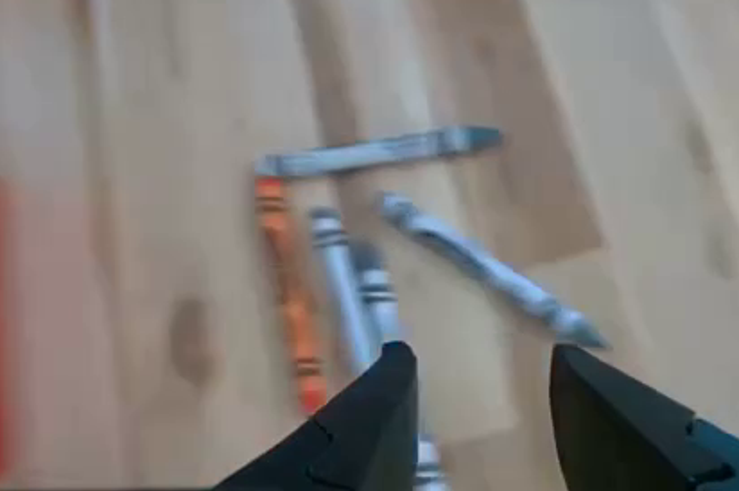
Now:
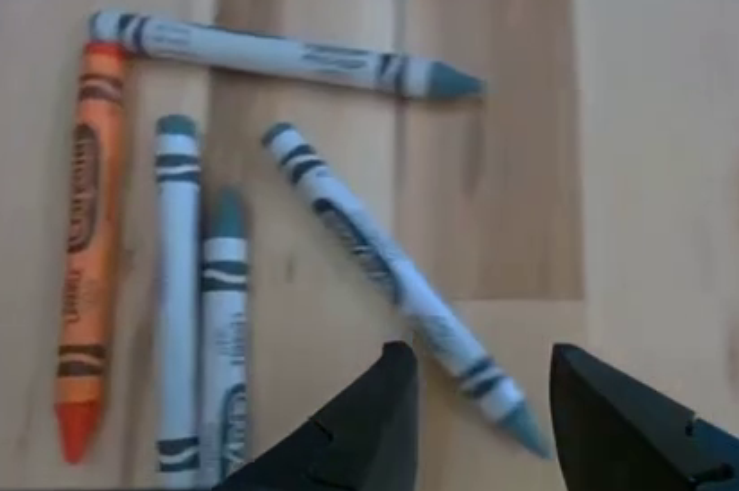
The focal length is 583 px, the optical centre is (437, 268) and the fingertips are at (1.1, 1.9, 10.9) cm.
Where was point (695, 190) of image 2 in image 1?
[658, 155]
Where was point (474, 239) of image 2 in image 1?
[522, 227]
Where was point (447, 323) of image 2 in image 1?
[520, 284]
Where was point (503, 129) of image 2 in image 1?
[522, 154]
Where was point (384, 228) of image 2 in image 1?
[463, 237]
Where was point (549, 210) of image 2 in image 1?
[566, 195]
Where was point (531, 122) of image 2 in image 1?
[538, 144]
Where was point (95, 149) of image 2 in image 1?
[277, 242]
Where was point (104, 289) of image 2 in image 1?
[307, 323]
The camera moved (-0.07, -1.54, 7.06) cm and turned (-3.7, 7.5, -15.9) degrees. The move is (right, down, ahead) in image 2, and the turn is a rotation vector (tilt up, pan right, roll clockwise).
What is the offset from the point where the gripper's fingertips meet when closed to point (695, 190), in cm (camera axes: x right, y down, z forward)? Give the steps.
In image 1: (658, 155)
Lens distortion: small
Corrected for the turn = (658, 155) rotated by (3.7, -7.5, 15.9) degrees = (604, 174)
Parallax in x = 604 − 695 = -91 px
Pixels from centre = 604 − 437 = 167 px
Depth = (focal length × move right − pixels from centre × move ahead) / parallax = (583 × (-0.07) − 167 × 7.06) / (-91) = (-40.81 − 1179.02) / (-91) = -1219.83 / (-91) = 13.4 cm
Right of the camera = (x − centre x) × depth / focal length = (695 − 437) × 13.4 / 583 = 5.9 cm
Down from the camera = (y − centre y) × depth / focal length = (190 − 268) × 13.4 / 583 = -1.8 cm
From the fingertips = (right, down, depth) − fingertips = (5.9, -1.8, 13.4) − (1.1, 1.9, 10.9) = (4.8, -3.7, 2.5) cm
If I closed now, would that point be between the fingertips? no
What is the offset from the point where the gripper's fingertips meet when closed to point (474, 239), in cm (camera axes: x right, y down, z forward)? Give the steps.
In image 1: (522, 227)
Lens distortion: small
Corrected for the turn = (522, 227) rotated by (3.7, -7.5, 15.9) degrees = (459, 204)
Parallax in y = 204 − 239 = -35 px
Pixels from centre = 204 − 268 = -64 px
Depth = (focal length × move down − pixels from centre × move ahead) / parallax = (583 × (-1.54) − (-64) × 7.06) / (-35) = (-897.82 − (-451.84)) / (-35) = -445.98 / (-35) = 12.7 cm
Right of the camera = (x − centre x) × depth / focal length = (474 − 437) × 12.7 / 583 = 0.8 cm
Down from the camera = (y − centre y) × depth / focal length = (239 − 268) × 12.7 / 583 = -0.6 cm
From the fingertips = (right, down, depth) − fingertips = (0.8, -0.6, 12.7) − (1.1, 1.9, 10.9) = (-0.3, -2.5, 1.8) cm
If I closed now, would that point be between the fingertips? no
